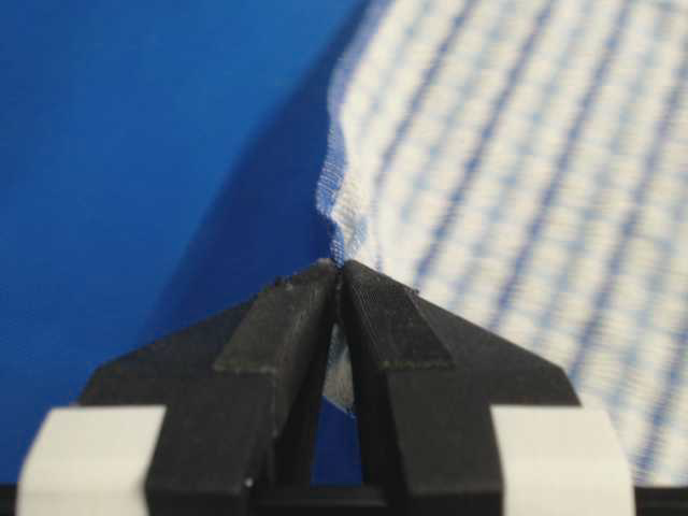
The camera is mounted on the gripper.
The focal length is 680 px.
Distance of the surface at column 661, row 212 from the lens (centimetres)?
The camera is 22.3 centimetres from the surface at column 661, row 212.

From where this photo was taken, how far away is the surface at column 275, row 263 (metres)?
Around 0.213 metres.

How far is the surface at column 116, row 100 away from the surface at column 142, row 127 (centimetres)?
Around 1.5 centimetres.

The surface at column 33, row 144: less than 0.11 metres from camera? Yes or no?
no

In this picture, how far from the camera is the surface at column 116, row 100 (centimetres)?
Roughly 23.4 centimetres.

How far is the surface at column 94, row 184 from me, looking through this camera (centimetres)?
The camera is 22.2 centimetres from the surface at column 94, row 184.

